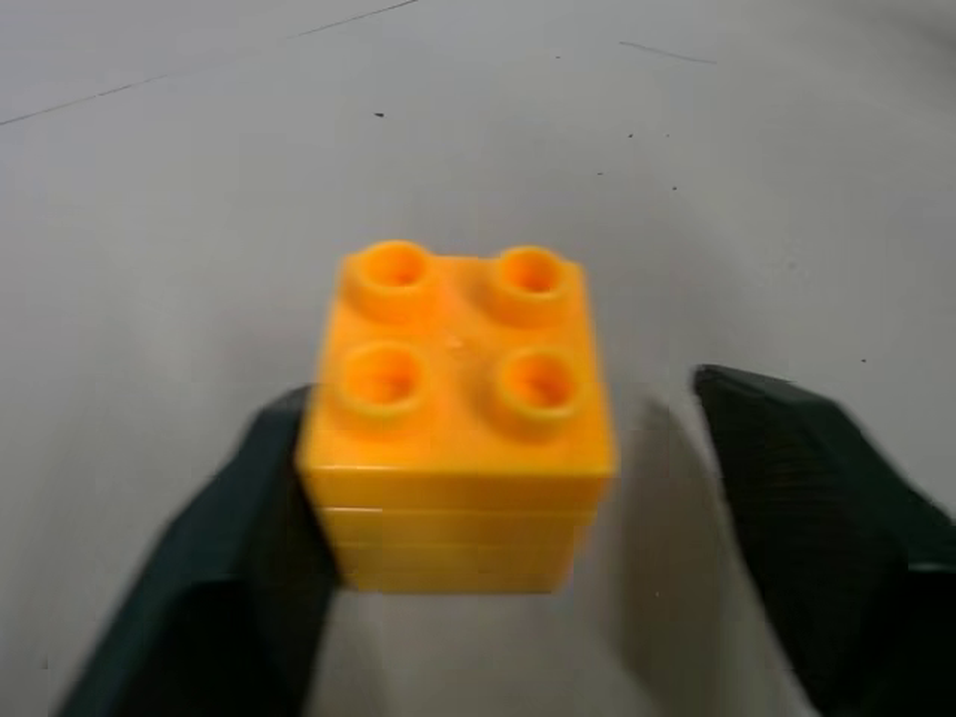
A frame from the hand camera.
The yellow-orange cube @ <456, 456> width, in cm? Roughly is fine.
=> ~3 centimetres
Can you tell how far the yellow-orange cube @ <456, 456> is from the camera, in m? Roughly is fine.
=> ~0.06 metres
